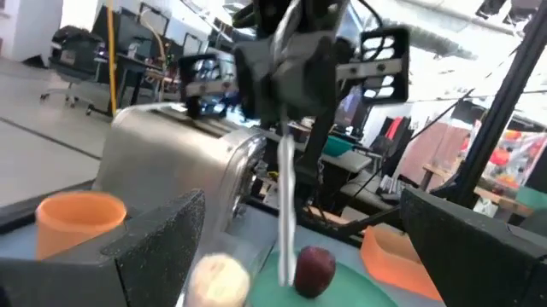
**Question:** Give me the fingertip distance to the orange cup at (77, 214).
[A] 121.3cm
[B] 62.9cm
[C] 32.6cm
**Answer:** C

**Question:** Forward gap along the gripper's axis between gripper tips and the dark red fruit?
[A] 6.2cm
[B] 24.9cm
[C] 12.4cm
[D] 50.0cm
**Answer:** B

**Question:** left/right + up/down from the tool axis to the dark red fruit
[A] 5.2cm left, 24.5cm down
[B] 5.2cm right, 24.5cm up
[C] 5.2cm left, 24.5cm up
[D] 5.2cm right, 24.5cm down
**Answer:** D

